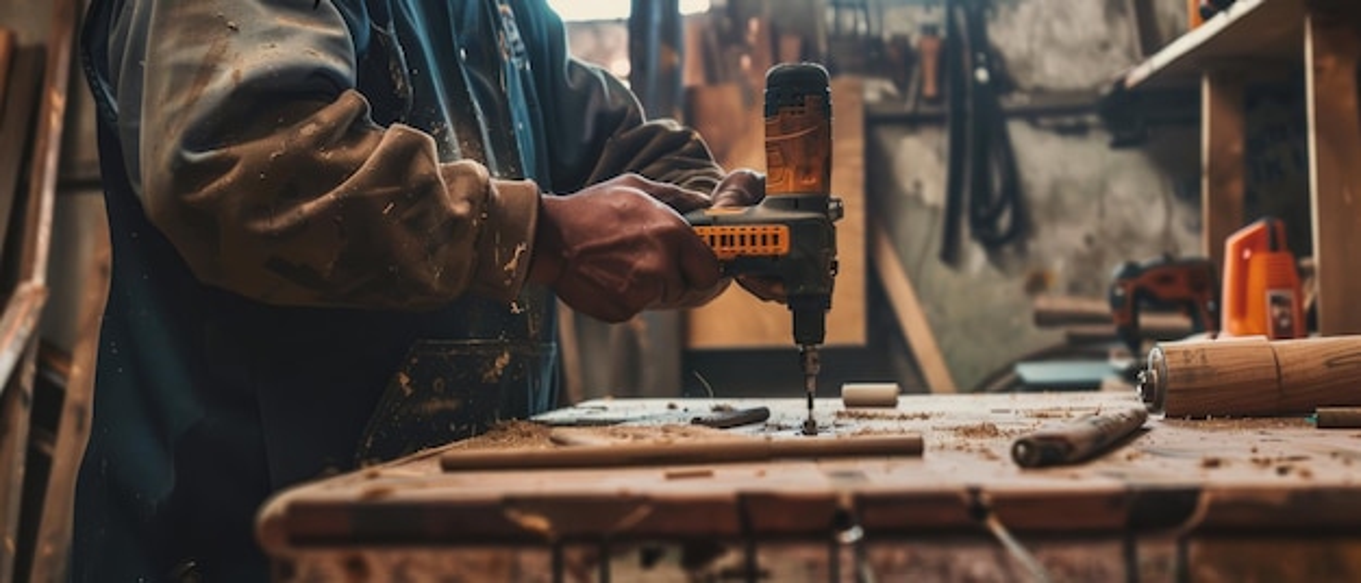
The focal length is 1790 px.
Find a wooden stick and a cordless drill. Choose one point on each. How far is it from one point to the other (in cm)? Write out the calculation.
Wooden stick: at (683, 451), depth ≈ 116.0 cm
Cordless drill: at (788, 212), depth ≈ 147.6 cm
Offset in the image plane ≈ 19.0 cm
Depth offset = 147.6 - 116.0 = 31.6 cm
Straight-line distance = √(offset in the image plane² + depth offset²) = √(19.0² + 31.6²) = 36.9 cm
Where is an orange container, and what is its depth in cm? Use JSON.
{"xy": [1262, 283], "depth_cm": 210.6}
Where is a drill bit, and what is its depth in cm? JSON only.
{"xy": [809, 381], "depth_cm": 153.0}
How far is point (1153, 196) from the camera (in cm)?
313.3
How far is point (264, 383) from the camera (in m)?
1.426
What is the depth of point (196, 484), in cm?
148.2
